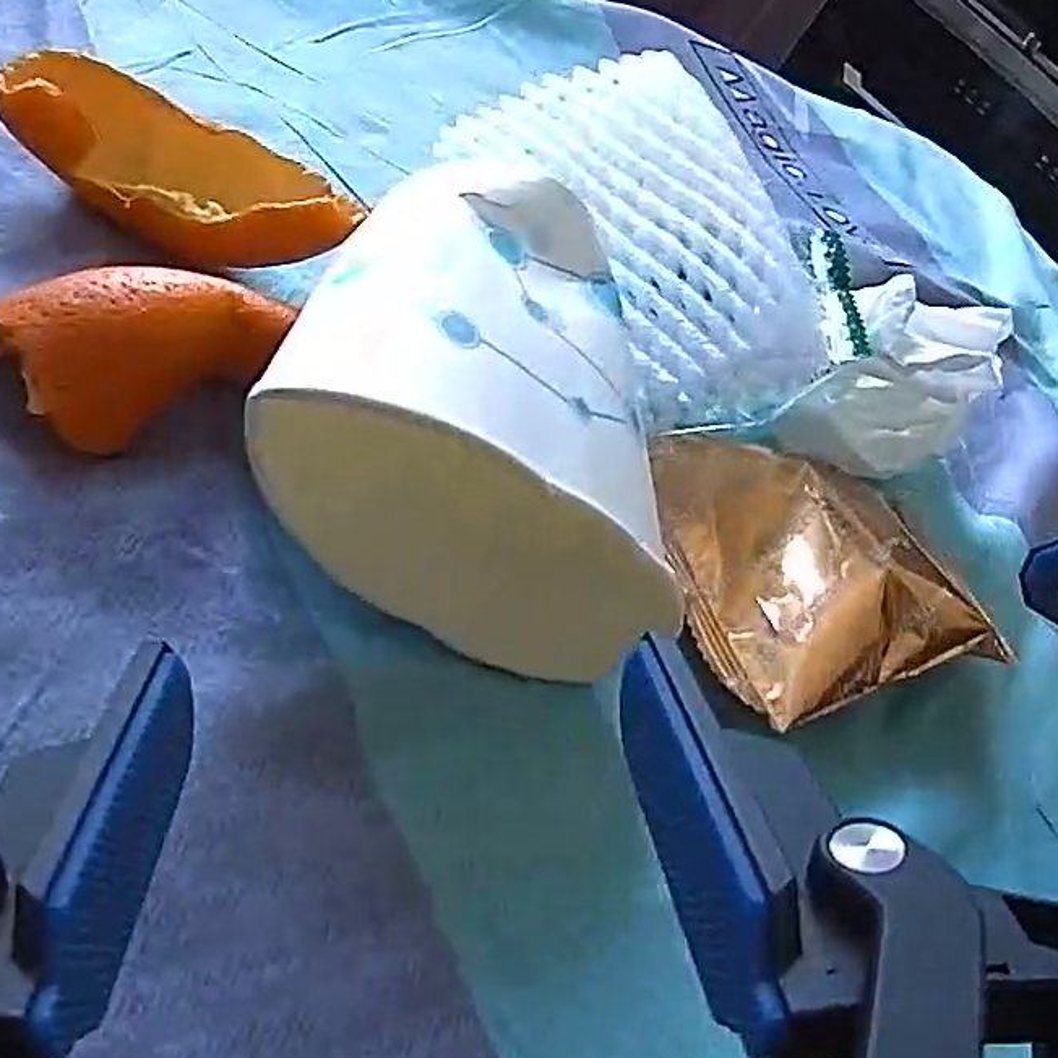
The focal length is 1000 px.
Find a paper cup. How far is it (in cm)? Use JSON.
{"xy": [438, 425], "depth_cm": 13.4}
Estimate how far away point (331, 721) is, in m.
0.151
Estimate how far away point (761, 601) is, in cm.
19.9
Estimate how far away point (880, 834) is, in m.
0.075
